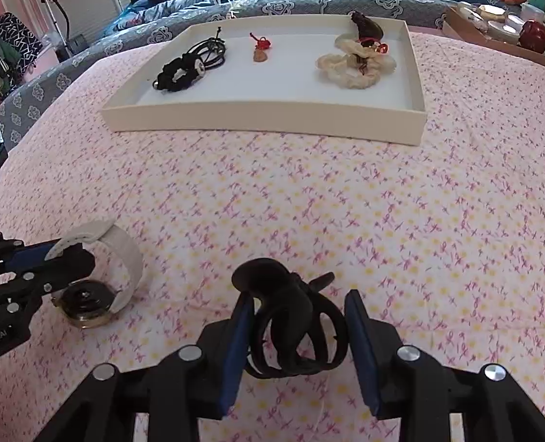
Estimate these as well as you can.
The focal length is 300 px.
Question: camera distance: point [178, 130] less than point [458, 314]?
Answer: no

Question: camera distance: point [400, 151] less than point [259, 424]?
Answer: no

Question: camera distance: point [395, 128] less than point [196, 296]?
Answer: no

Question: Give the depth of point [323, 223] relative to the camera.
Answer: 19.2 centimeters

